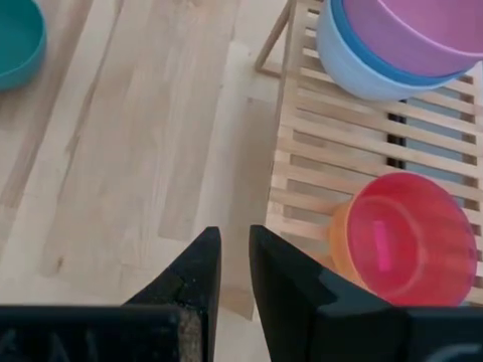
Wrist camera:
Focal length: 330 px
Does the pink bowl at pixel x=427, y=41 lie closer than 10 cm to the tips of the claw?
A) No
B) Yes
A) No
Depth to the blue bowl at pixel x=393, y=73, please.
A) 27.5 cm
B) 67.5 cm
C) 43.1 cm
A) 27.5 cm
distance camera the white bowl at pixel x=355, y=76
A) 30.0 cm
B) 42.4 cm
A) 30.0 cm
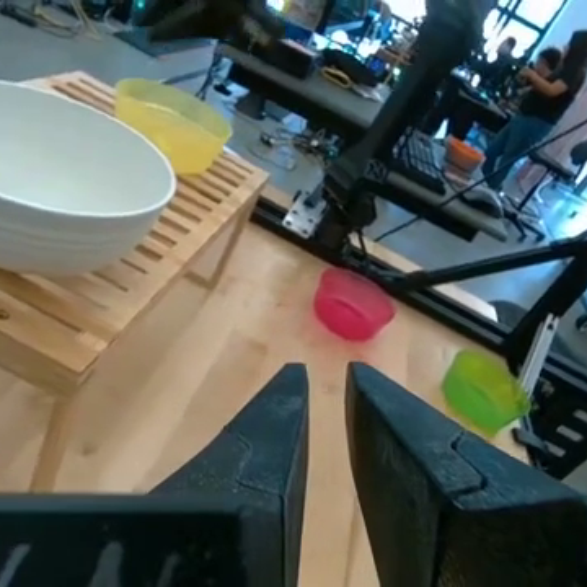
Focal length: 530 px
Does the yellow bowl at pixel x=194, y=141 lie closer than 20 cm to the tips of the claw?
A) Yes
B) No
B) No
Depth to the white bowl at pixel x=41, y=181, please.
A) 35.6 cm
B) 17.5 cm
A) 35.6 cm
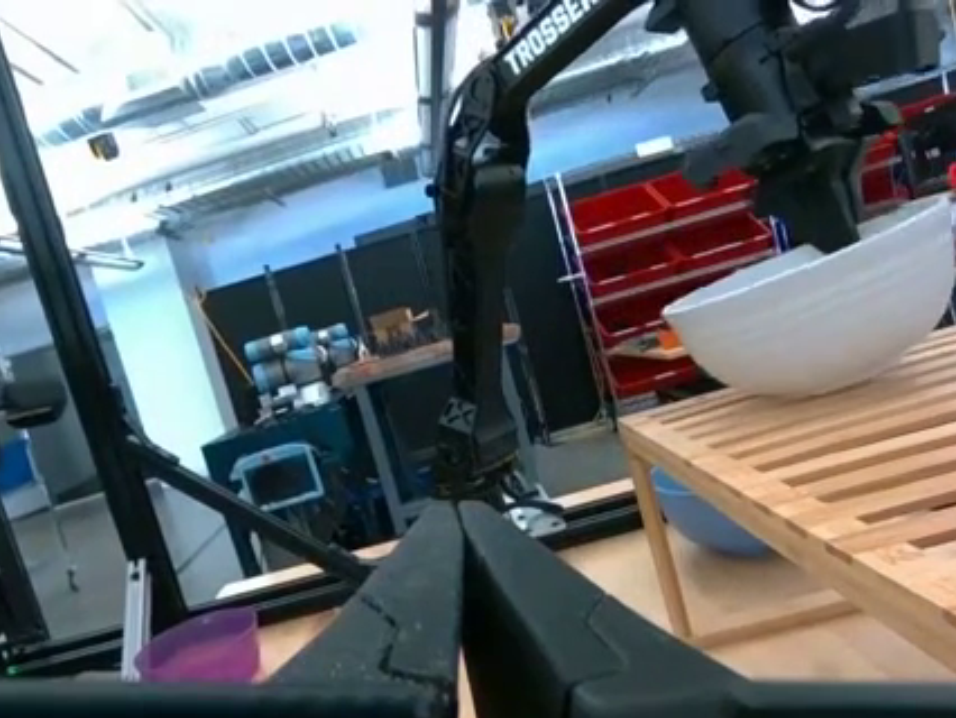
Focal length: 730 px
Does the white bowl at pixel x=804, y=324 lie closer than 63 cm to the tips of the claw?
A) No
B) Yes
B) Yes
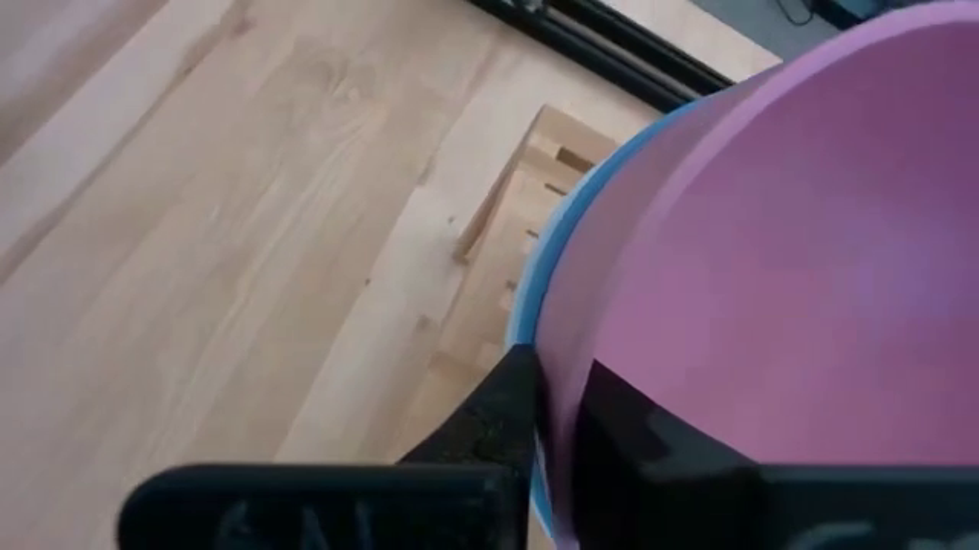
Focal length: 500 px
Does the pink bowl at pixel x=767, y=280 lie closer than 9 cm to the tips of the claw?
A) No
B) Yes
B) Yes
